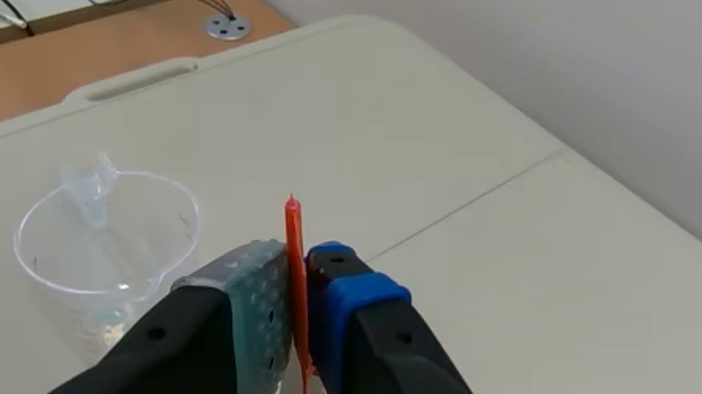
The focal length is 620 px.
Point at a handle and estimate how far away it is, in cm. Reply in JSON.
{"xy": [154, 74], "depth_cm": 55.9}
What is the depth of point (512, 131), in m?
0.561
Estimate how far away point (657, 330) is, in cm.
43.8
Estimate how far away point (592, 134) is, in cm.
69.1
